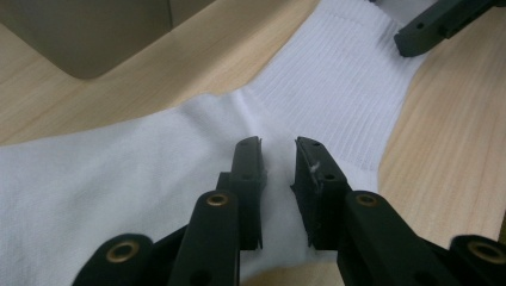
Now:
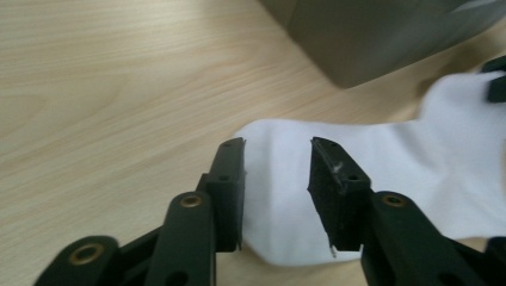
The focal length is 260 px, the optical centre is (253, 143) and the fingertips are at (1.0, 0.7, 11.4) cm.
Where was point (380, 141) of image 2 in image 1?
[164, 133]
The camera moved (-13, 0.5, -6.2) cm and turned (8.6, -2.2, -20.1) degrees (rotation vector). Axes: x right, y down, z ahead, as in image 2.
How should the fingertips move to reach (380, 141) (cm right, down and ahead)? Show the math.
Match in image 1: (164, 133)
Lens distortion: small
Without the rotation = (164, 133) rotated by (-8.6, 2.2, 20.1) degrees = (177, 143)
Parallax in x = 177 - 380 = -203 px
Pixels from centre = 177 - 253 = -76 px
Depth = (focal length × move right - pixels from centre × move ahead) / parallax = (260 × (-13) - (-76) × (-6.2)) / (-203) = (-3380 - 471.2) / (-203) = -3851.2 / (-203) = 19.0 cm
Right of the camera = (x - centre x) × depth / focal length = (380 - 253) × 19.0 / 260 = 9.3 cm
Down from the camera = (y - centre y) × depth / focal length = (141 - 143) × 19.0 / 260 = -0.1 cm
From the fingertips = (right, down, depth) - fingertips = (9.3, -0.1, 19.0) - (1.0, 0.7, 11.4) = (8.3, -0.8, 7.6) cm
Between the fingers? no
